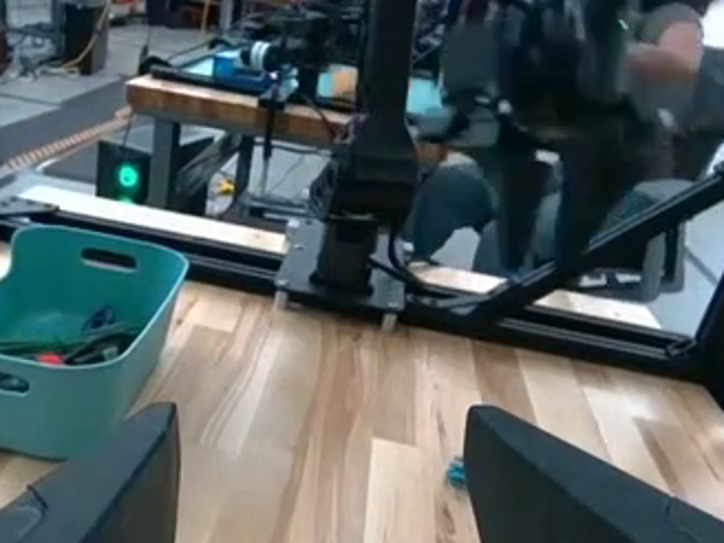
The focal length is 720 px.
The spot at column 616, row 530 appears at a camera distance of 7 centimeters.
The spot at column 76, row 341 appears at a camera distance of 52 centimeters.
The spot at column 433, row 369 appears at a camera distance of 63 centimeters.
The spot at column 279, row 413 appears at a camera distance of 52 centimeters.
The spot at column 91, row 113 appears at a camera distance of 432 centimeters.
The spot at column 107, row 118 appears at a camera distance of 428 centimeters.
